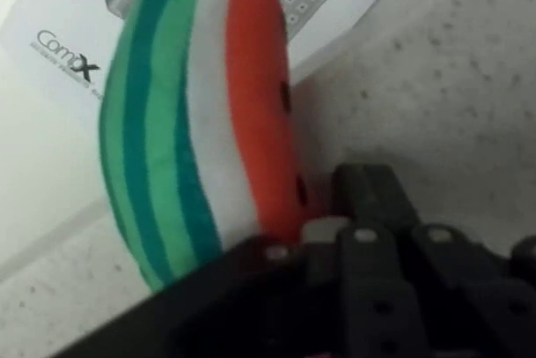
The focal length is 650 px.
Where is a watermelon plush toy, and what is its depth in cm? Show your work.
Pixel: (206, 188)
Endpoints: (100, 118), (289, 88)
Size in the image = √((289 - 100)² + (118 - 88)²) = 191 px
True size ≈ 4.5 cm
Distance = focal length × true size / size in the image = 650 × 4.5 / 191 = 15.3 cm
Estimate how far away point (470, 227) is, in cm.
18.3
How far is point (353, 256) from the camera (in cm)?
12.0
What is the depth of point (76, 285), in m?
0.21
